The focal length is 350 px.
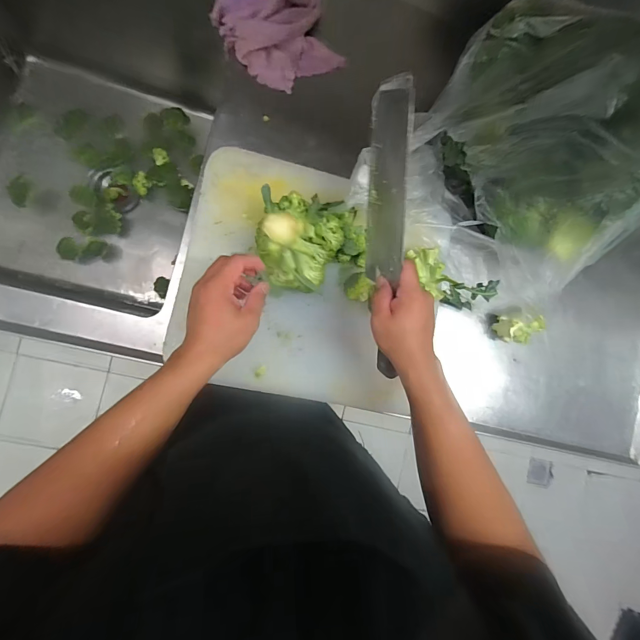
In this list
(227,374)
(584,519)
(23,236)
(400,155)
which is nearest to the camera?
(400,155)

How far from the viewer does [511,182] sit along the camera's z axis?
1.565ft

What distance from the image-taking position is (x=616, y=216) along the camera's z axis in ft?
1.38

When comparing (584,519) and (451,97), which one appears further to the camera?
(584,519)

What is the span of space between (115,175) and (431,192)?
2.224 feet

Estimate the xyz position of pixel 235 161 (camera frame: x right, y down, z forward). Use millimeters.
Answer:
(-123, -229, 500)

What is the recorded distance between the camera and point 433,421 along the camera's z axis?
0.38 m

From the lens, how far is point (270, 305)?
509mm

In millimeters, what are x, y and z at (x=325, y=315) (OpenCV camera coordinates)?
(9, -7, 520)

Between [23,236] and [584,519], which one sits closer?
[23,236]

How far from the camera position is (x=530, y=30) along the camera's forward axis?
0.43 meters

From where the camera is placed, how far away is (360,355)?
0.52 metres

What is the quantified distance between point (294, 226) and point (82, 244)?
60.8 centimetres

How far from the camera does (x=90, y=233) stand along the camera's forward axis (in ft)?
2.48

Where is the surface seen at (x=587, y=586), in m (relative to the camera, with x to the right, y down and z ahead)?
(1.219, 1.211, 1.573)

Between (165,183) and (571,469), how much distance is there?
1925 millimetres

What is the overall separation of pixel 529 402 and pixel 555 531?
1461 millimetres

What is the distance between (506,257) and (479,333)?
158 mm

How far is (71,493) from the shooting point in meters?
0.29

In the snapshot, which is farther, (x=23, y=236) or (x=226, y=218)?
(x=23, y=236)

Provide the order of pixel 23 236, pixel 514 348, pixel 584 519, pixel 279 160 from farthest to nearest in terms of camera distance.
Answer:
1. pixel 584 519
2. pixel 23 236
3. pixel 514 348
4. pixel 279 160

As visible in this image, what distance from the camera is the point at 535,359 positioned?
0.61 m

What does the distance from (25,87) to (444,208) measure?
87.1 centimetres
